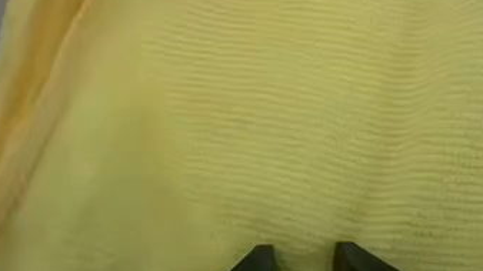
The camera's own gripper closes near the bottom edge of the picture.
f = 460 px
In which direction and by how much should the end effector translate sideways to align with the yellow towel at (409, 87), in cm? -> Right by 3.0 cm
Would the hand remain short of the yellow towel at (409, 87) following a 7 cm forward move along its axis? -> No
